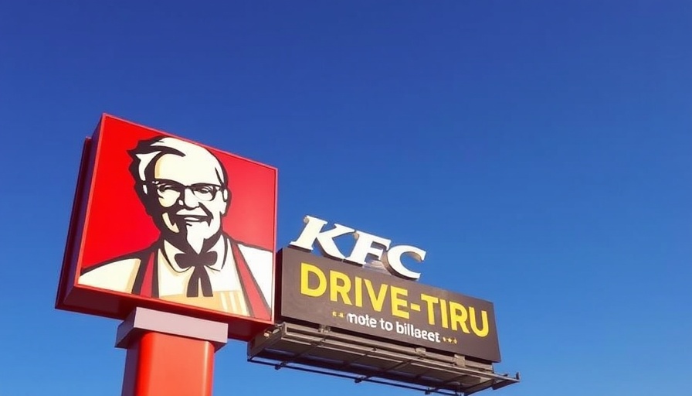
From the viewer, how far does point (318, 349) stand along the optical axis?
18.4 metres

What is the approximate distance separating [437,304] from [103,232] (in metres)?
10.5

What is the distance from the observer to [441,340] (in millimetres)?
20672

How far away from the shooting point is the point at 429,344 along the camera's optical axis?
20.3 meters

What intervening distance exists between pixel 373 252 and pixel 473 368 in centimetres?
471

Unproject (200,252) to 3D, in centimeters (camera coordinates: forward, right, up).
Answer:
(1672, -356, -133)

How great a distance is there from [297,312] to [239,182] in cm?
380

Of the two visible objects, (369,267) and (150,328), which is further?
(369,267)

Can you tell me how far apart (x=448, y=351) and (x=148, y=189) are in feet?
33.2

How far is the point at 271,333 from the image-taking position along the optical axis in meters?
17.5

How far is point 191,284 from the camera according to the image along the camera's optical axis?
16125mm

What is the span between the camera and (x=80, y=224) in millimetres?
15680

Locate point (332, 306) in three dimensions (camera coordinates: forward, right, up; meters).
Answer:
(18.91, -0.37, -3.00)

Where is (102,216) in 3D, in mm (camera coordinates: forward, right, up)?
(15555, -5536, -430)

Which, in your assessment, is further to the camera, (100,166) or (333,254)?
(333,254)

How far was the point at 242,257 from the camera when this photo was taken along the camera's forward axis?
17375 mm

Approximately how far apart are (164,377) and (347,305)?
19.6 ft

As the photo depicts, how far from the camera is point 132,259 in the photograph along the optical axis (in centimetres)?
1554

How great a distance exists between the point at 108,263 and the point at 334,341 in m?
6.35

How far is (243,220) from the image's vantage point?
17.9 metres

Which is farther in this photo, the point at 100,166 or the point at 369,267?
the point at 369,267
